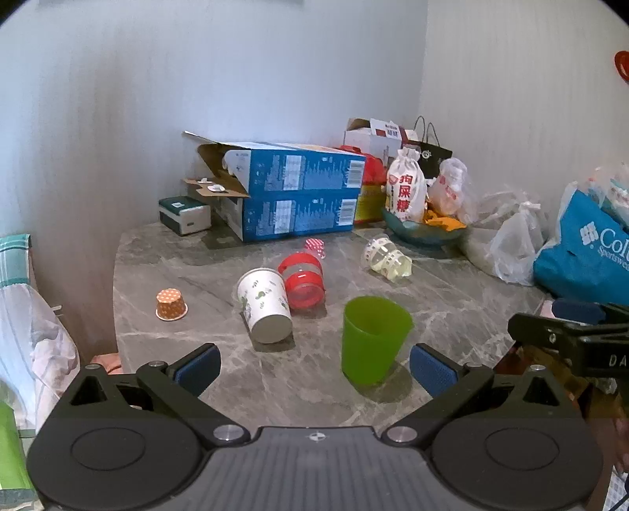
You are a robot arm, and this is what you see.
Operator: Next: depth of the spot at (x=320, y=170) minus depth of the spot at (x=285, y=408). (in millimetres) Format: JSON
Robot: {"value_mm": 352}
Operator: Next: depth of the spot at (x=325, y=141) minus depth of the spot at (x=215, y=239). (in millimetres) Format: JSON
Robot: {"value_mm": 271}
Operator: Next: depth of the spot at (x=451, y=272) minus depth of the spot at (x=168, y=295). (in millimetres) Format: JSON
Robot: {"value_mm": 227}
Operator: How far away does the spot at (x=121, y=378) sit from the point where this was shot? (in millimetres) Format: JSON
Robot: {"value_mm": 79}
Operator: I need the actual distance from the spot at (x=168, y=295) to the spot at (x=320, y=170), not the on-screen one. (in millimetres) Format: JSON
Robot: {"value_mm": 429}
